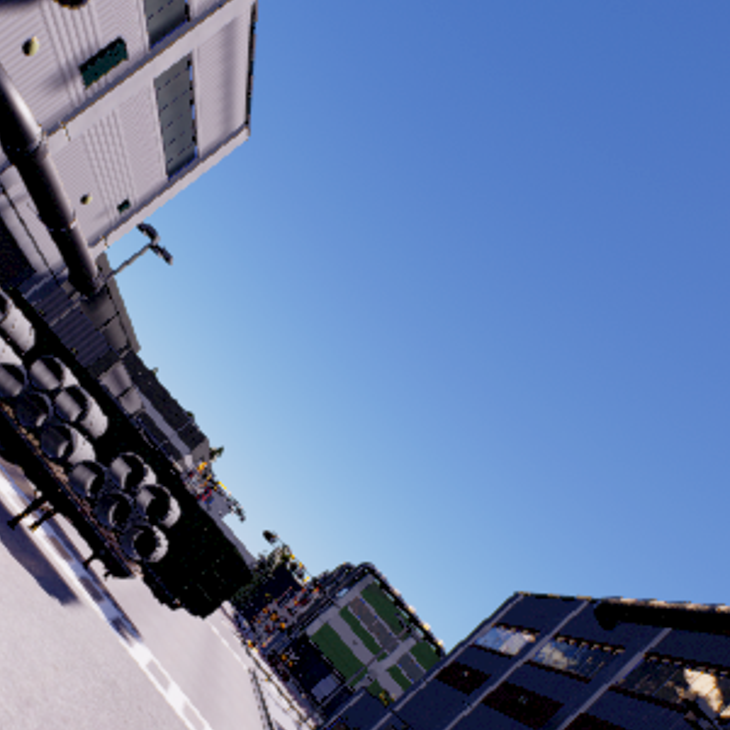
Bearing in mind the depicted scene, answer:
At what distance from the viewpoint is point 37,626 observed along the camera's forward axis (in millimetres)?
11799

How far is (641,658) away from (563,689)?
11.5 ft

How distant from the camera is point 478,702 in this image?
3604cm

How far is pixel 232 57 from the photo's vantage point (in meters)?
27.6

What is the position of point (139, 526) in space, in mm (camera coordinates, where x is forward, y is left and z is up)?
(16371, 5051, -3604)

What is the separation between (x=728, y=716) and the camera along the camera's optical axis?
23.5m

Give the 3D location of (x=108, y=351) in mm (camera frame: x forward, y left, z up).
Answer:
(50159, 17440, 841)

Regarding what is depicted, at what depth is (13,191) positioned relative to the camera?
76.4ft

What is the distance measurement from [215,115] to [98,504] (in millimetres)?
18779

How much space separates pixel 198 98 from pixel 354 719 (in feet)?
121

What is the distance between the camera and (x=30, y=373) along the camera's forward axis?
1612 cm

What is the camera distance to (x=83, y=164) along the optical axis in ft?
83.0

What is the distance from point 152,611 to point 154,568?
7.57 metres

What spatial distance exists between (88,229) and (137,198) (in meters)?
2.38

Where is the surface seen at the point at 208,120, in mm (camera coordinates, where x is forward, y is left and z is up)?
(29772, 6193, 9109)

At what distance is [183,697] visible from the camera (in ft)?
64.0

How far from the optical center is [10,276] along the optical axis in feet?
90.9
